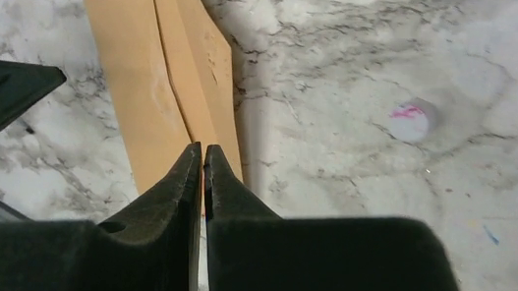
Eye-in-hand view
* **est. distance the white cap located at [414, 120] to the envelope located at [164, 54]:** 7.7 in
* **required jaw opening for the white cap located at [414, 120]:** 0.8 in
* **depth to the white cap located at [414, 120]:** 7.5 in
